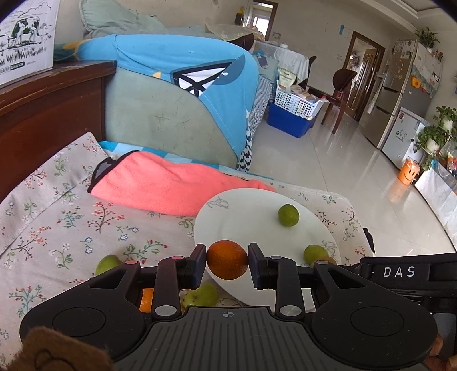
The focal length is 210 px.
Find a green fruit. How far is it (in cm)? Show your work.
Pixel: (289, 215)
Opposite edges: (288, 204), (288, 226)
Span in pixels = 226 − 204 = 22 px
True span ≈ 3.3 cm
Depth = focal length × true span ÷ span in pixels = 210 × 3.3 ÷ 22 = 31.5 cm
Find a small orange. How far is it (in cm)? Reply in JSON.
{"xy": [227, 262], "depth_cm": 13.4}
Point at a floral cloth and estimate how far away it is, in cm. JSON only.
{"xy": [53, 250], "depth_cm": 18.6}
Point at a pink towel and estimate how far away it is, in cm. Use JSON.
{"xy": [143, 181], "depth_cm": 29.2}
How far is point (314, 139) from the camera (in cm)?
180.9
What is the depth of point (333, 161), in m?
1.51
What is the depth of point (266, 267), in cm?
10.3
